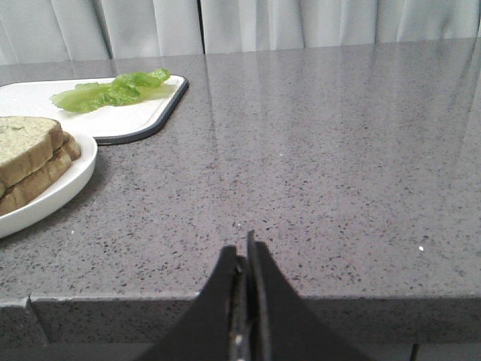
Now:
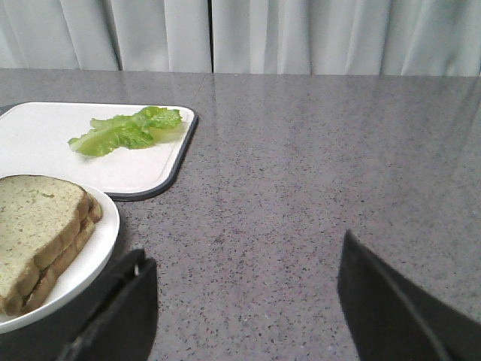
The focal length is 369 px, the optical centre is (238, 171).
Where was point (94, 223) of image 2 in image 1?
[71, 159]
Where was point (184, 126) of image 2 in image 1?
[173, 88]
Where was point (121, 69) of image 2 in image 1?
[111, 58]
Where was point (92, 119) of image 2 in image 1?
[77, 84]
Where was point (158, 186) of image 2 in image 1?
[144, 129]
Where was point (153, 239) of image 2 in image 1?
[138, 170]
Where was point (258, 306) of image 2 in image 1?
[255, 213]
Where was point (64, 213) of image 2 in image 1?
[34, 137]
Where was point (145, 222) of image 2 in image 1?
[129, 158]
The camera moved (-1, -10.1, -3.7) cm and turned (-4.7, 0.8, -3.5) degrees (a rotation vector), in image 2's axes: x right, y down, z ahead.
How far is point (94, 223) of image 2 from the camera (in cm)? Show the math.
Same point in image 1: (71, 159)
Lens distortion: small
Without the rotation = (71, 159) rotated by (4.7, -0.8, 3.5) degrees = (66, 118)
Shift in y = 118 - 223 = -105 px
Pixels from centre = 118 - 171 = -53 px
Depth = (focal length · move down - pixels from centre · move ahead) / shift = (369 · (-10.1) - (-53) · (-3.7)) / (-105) = (-3726.9 - 196.1) / (-105) = -3923 / (-105) = 37.4 cm
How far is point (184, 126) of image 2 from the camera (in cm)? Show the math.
Same point in image 1: (173, 88)
Lens distortion: small
Without the rotation = (173, 88) rotated by (4.7, -0.8, 3.5) degrees = (172, 51)
Shift in y = 51 - 126 = -75 px
Pixels from centre = 51 - 171 = -120 px
Depth = (focal length · move down - pixels from centre · move ahead) / shift = (369 · (-10.1) - (-120) · (-3.7)) / (-75) = (-3726.9 - 444) / (-75) = -4170.9 / (-75) = 55.6 cm
